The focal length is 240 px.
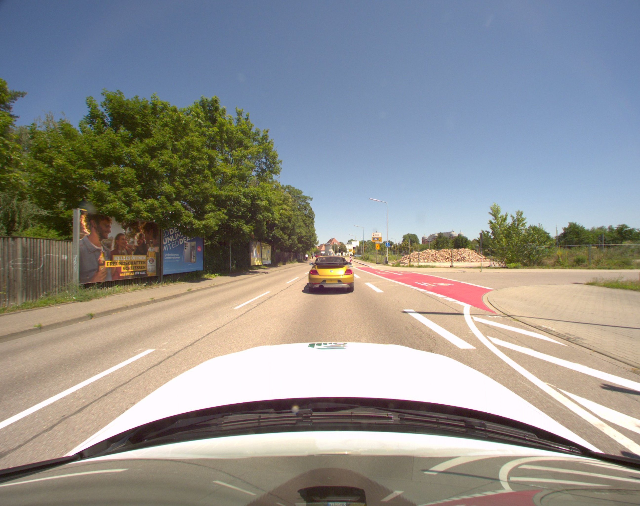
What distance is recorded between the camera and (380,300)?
26.5 feet

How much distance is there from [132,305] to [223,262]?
1090 centimetres

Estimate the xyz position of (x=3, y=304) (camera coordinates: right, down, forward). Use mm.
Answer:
(-8846, 1437, 6605)

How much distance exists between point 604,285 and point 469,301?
841 cm

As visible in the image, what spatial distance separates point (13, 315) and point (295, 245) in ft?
108

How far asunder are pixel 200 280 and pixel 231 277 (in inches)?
101

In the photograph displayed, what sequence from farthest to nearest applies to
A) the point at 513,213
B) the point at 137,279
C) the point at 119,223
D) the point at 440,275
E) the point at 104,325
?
the point at 513,213 > the point at 440,275 > the point at 137,279 > the point at 119,223 > the point at 104,325

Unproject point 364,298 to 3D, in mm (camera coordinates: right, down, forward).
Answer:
(1381, 1603, 8222)

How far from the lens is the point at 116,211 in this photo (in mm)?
9022

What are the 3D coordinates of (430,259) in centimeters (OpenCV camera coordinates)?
(1816, 139, 4110)

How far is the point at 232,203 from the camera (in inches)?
617

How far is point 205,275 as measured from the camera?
51.8 ft

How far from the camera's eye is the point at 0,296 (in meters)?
6.37

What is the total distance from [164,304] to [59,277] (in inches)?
130

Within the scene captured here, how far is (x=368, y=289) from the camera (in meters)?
10.4

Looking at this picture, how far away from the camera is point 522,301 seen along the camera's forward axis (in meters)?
7.49

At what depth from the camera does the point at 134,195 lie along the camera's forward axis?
980 centimetres

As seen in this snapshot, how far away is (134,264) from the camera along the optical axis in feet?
34.7

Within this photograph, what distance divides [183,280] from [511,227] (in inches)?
1141

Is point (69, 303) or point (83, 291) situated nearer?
point (69, 303)

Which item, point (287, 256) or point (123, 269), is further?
point (287, 256)

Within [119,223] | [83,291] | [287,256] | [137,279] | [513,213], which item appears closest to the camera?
[83,291]

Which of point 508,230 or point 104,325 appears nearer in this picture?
point 104,325
